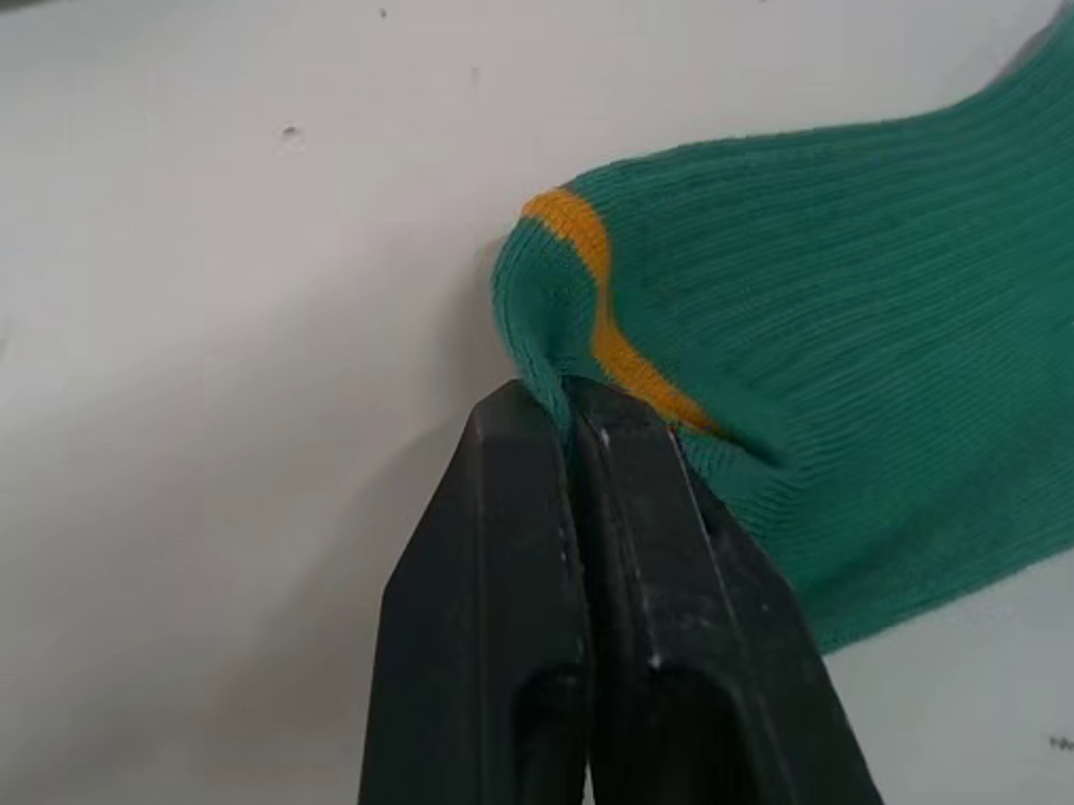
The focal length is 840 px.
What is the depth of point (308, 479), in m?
0.102
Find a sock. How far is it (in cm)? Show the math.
Location: (882, 323)
Edge pixels: (807, 132), (977, 588)
Span in pixels = √((977 - 807)² + (588 - 132)²) = 487 px
Physical span ≈ 6.8 cm
Distance = focal length · physical span / span in pixels = 840 · 6.8 / 487 = 11.7 cm
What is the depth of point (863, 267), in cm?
12.3
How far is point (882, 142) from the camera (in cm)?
13.2
